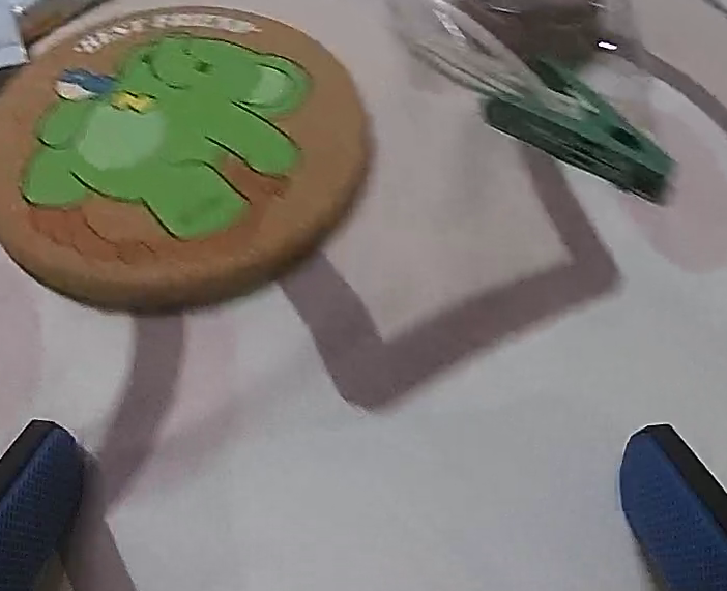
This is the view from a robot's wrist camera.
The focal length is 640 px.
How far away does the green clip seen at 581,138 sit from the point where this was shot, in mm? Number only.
151

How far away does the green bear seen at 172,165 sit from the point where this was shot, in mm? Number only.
135

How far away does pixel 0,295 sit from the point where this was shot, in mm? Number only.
119

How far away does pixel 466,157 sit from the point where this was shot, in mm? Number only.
153

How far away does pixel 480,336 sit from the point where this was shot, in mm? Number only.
126

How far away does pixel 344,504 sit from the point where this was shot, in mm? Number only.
105

